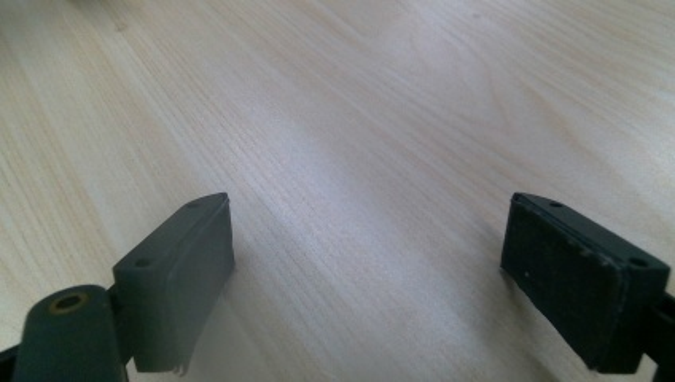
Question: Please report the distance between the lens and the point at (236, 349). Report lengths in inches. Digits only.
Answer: 3.6

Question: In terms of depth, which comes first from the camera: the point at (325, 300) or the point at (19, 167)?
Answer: point at (325, 300)

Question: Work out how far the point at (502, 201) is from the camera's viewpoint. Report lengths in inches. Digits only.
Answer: 4.4

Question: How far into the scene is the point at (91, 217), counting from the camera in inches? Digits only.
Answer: 4.4

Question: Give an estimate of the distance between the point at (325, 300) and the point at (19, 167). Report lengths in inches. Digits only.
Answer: 4.7

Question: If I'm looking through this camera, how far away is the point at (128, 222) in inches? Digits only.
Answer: 4.4

